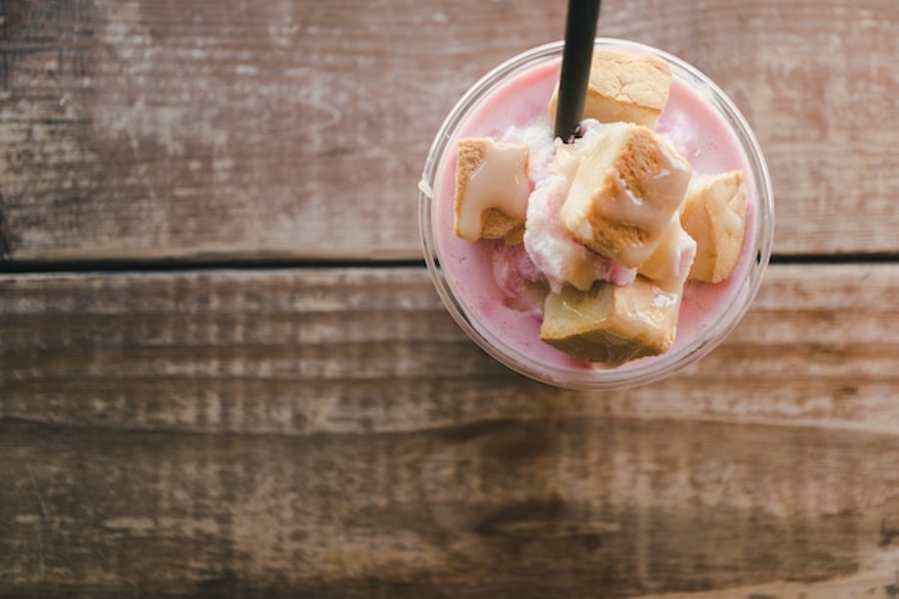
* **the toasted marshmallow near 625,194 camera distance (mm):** 330
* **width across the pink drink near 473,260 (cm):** 9.8
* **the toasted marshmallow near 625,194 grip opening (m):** 0.025
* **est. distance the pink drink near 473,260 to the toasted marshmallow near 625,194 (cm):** 7.4
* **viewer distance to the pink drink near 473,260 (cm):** 39.4
